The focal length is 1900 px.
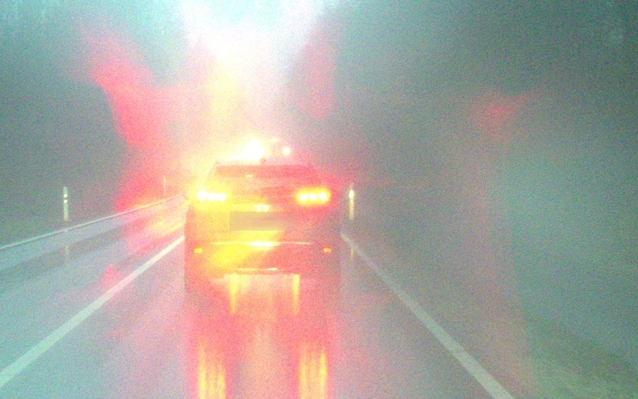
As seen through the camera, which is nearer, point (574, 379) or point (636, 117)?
point (574, 379)

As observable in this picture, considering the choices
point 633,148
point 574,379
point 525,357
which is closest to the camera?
point 574,379

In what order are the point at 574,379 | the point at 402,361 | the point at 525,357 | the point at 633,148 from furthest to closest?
the point at 633,148 > the point at 402,361 > the point at 525,357 > the point at 574,379

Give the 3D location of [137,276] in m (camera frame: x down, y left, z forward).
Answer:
(0.81, 1.91, 20.01)

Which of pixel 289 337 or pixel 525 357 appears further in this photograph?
pixel 289 337

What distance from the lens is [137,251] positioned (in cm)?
1998

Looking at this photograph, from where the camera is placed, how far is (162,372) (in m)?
19.9

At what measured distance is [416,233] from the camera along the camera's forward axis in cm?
2000

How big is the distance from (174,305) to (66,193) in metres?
34.7

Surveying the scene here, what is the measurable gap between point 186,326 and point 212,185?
1503 millimetres

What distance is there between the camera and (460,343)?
15980mm

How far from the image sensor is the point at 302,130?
1999cm

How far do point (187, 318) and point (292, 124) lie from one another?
2.31 m

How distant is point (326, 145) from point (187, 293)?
2.12 meters

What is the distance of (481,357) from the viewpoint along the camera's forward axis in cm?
1460

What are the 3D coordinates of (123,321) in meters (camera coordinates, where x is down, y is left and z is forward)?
(1.27, 2.05, 19.94)

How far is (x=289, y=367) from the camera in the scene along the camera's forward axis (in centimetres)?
2002

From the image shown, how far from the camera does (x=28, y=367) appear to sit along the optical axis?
547 inches

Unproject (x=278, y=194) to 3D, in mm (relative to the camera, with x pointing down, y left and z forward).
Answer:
(-54, 426, 19951)

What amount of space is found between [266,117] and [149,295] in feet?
7.29

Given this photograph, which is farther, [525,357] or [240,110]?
[240,110]

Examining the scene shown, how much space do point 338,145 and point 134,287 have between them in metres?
3.59

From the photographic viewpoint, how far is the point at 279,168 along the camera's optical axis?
795 inches
